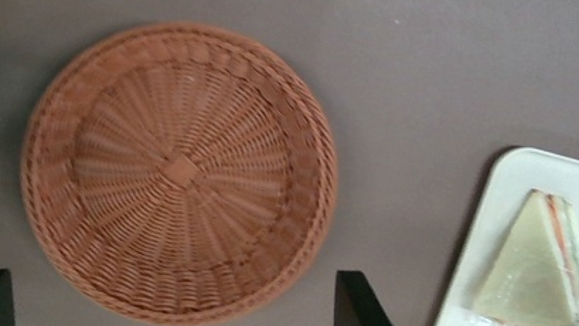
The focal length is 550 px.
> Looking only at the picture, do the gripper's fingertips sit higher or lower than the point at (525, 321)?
higher
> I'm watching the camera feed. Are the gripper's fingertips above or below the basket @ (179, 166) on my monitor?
below
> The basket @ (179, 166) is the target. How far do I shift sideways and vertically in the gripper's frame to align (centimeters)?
2.6 centimeters to the left / 7.7 centimeters down
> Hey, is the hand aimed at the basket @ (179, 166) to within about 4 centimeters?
no
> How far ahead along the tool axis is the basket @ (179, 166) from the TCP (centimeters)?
38.6 centimeters
